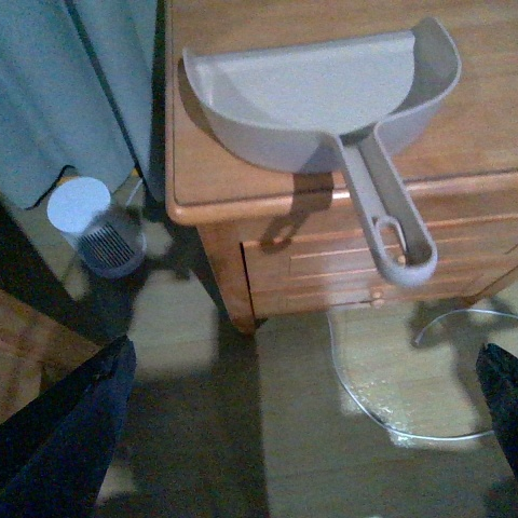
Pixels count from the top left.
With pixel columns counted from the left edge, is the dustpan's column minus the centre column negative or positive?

positive

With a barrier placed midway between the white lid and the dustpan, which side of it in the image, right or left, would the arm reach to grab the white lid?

left

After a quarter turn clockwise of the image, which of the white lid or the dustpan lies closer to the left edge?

the white lid

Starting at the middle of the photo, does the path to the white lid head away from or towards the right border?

away from

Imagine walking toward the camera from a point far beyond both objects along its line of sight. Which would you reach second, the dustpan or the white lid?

the dustpan

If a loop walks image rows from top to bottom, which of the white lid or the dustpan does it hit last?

the white lid

